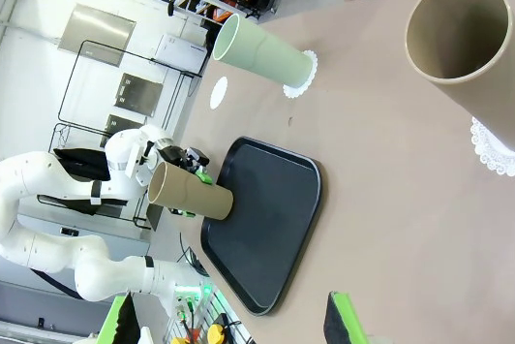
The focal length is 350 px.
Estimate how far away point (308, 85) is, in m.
0.569
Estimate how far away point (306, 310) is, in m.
0.461
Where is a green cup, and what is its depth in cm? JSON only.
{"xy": [244, 46], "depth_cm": 50.9}
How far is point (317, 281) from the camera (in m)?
0.459
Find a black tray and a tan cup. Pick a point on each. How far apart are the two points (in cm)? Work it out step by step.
Black tray: pixel (255, 246), depth ≈ 61.4 cm
Tan cup: pixel (175, 188), depth ≈ 65.2 cm
Offset in the image plane ≈ 17.9 cm
Depth offset = 65.2 - 61.4 = 3.8 cm
Distance = √(offset in the image plane² + depth offset²) = √(17.9² + 3.8²) = 18.3 cm
